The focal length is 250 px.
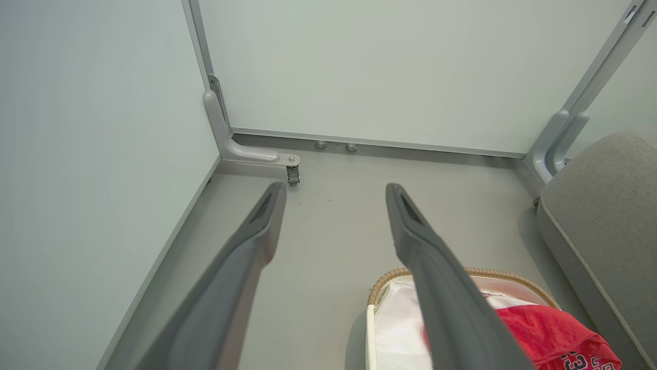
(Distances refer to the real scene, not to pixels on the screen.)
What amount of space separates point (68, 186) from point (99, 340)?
213 millimetres

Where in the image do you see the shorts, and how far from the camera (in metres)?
(549, 334), 0.293 metres

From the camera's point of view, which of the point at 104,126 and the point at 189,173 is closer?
the point at 104,126

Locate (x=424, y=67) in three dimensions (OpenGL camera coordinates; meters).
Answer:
(0.225, 0.261, -0.589)

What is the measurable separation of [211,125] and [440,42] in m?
0.542

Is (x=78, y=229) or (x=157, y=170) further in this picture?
(x=157, y=170)

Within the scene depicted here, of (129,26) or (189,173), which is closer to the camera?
(129,26)

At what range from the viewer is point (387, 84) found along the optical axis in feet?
2.034

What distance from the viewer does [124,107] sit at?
0.322 m

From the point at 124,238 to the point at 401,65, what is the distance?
0.627m

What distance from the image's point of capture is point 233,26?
1.737ft

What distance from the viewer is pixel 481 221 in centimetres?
60.3

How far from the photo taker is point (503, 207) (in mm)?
644

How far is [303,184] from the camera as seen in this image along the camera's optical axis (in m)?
0.623

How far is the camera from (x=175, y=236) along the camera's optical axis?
47.1 centimetres

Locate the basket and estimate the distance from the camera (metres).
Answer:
(382, 290), 0.340 metres

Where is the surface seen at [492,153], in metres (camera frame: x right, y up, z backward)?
(0.488, 0.072, -0.745)

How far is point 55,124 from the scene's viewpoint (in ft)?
0.774

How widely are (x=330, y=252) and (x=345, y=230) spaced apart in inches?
2.43
